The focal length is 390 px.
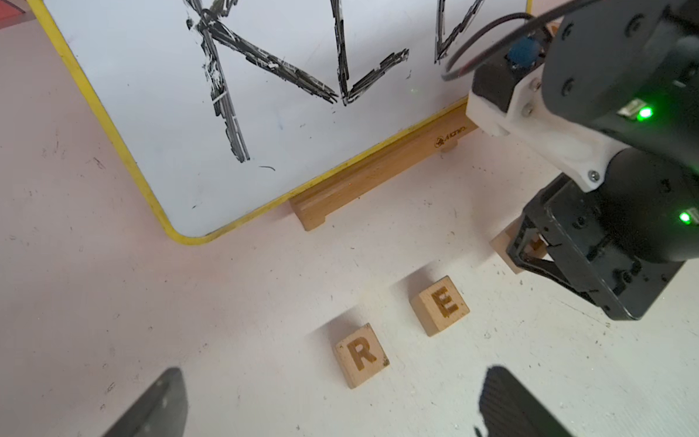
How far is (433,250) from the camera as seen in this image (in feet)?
1.187

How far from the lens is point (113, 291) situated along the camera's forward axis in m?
0.321

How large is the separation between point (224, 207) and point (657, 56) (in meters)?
0.250

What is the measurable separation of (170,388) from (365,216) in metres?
0.283

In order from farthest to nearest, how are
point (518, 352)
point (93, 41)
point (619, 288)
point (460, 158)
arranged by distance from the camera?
point (460, 158)
point (518, 352)
point (619, 288)
point (93, 41)

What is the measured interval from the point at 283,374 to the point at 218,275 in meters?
0.091

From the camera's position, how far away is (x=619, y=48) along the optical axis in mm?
127

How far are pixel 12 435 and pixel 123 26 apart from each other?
27.5 centimetres

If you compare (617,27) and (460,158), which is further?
(460,158)

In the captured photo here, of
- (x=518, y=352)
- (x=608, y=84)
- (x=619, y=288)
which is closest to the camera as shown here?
(x=608, y=84)

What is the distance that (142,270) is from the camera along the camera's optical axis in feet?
1.079

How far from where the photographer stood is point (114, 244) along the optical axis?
334 millimetres

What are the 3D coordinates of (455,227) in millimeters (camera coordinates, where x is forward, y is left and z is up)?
(372, -98, -6)

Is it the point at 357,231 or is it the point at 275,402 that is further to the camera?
the point at 357,231

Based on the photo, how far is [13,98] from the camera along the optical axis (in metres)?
0.375

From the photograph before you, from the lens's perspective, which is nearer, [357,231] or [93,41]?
[93,41]

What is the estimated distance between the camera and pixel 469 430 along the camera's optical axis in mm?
314

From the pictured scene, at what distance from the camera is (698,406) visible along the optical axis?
336mm

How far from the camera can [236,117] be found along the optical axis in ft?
0.820

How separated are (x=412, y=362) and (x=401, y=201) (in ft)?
0.427

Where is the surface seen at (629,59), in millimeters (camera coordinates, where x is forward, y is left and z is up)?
(121, -87, 46)

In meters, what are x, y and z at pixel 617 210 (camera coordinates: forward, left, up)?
(0.215, -0.141, 0.005)

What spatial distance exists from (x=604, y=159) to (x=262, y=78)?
20.5 centimetres
